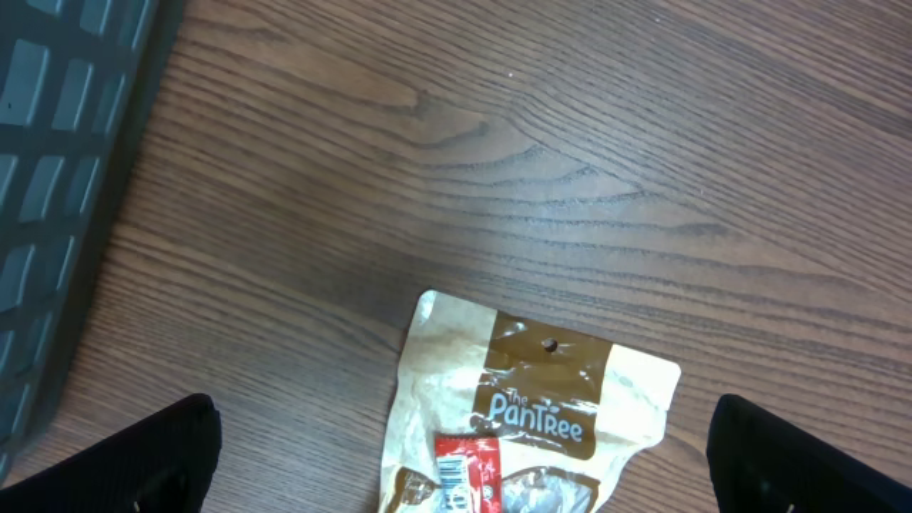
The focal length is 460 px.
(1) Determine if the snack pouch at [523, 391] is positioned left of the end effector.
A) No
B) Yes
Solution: A
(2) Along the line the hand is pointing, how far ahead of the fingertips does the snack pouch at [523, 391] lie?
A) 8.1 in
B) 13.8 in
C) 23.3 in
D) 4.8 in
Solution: D
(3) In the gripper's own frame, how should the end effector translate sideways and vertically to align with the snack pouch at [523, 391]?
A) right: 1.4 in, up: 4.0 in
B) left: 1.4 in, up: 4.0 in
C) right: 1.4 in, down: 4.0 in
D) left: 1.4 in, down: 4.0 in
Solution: C
